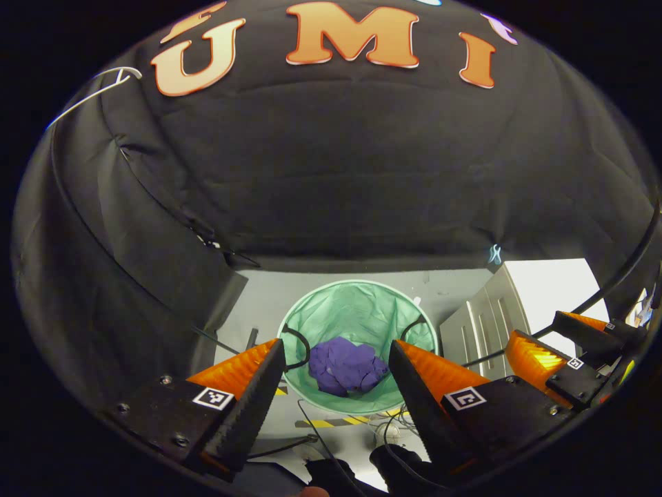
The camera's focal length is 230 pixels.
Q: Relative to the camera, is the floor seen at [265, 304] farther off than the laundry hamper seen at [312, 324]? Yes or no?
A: Yes
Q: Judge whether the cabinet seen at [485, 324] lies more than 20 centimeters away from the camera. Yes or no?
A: Yes
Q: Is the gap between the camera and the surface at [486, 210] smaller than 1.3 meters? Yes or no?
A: Yes
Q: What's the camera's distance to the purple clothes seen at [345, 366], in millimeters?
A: Approx. 612 millimeters
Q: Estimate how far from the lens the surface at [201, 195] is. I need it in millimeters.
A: Approx. 772 millimeters
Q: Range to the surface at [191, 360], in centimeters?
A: Approx. 68.1 centimeters
